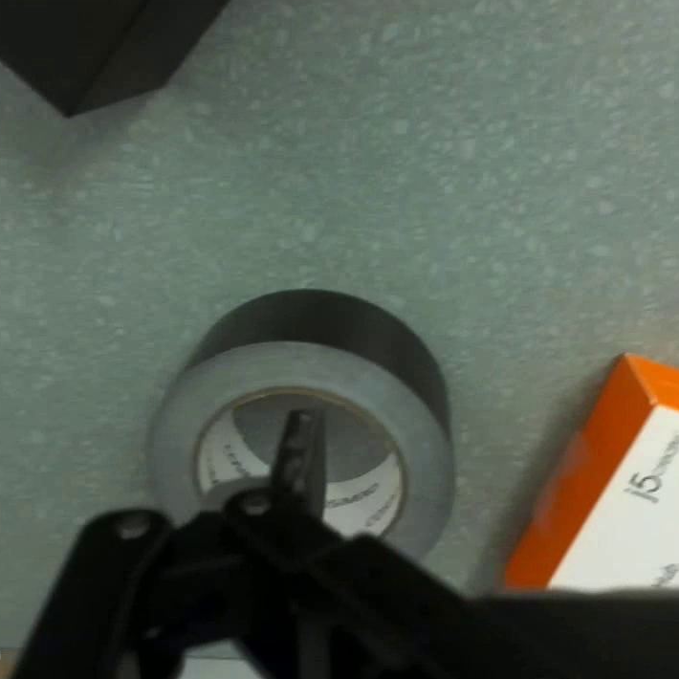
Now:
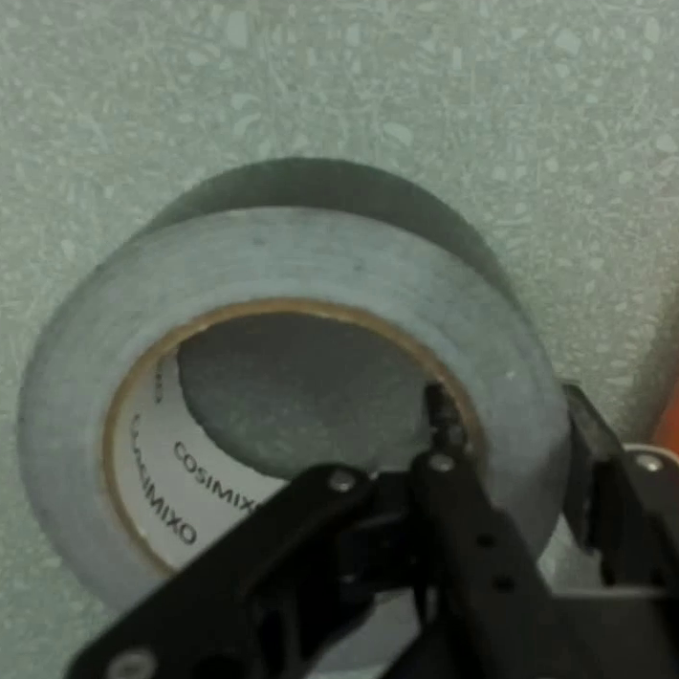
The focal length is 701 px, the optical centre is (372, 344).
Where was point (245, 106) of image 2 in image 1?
[307, 273]
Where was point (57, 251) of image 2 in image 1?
[179, 335]
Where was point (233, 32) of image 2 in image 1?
[307, 234]
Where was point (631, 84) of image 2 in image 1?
[536, 295]
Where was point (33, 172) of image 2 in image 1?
[175, 289]
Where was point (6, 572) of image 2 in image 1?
hidden
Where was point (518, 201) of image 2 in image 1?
[463, 348]
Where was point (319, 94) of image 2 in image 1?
[352, 273]
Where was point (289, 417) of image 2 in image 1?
hidden
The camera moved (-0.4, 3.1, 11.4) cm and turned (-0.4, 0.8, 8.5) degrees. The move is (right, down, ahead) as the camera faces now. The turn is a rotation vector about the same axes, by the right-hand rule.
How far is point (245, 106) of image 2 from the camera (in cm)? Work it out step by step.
Match in image 1: (307, 273)
Lens distortion: small
With the camera's turn undone = (307, 273) rotated by (0.4, -0.8, -8.5) degrees = (287, 279)
Parallax in y = 279 − 106 = 173 px
Pixels from centre = 279 − 344 = -65 px
Depth = (focal length × move down − pixels from centre × move ahead) / parallax = (701 × 3.1 − (-65) × 11.4) / 173 = (2173.1 − (-741)) / 173 = 2914.1 / 173 = 16.8 cm
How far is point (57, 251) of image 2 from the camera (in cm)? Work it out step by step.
Match in image 1: (179, 335)
Lens distortion: small
With the camera's turn undone = (179, 335) rotated by (0.4, -0.8, -8.5) degrees = (169, 360)
Parallax in x = 169 − 57 = 112 px
Pixels from centre = 169 − 372 = -203 px
Depth = (focal length × move right − pixels from centre × move ahead) / parallax = (701 × (-0.4) − (-203) × 11.4) / 112 = (-280.4 − (-2314.2)) / 112 = 2033.8 / 112 = 18.2 cm
